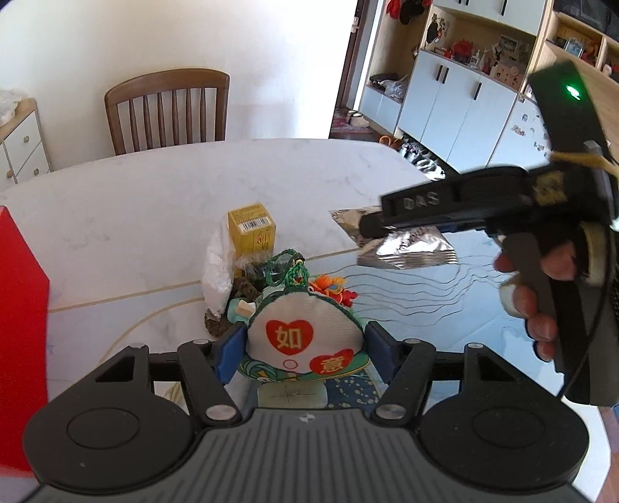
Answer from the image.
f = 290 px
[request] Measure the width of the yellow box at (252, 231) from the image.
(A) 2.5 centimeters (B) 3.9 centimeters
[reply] (B)
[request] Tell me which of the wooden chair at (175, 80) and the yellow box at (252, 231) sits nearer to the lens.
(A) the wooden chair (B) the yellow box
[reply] (B)
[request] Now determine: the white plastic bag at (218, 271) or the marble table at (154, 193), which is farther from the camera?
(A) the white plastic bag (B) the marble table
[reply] (B)
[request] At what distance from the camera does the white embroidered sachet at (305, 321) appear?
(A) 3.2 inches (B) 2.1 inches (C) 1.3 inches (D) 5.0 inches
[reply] (D)
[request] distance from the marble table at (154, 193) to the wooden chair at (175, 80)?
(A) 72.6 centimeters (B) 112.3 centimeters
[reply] (A)
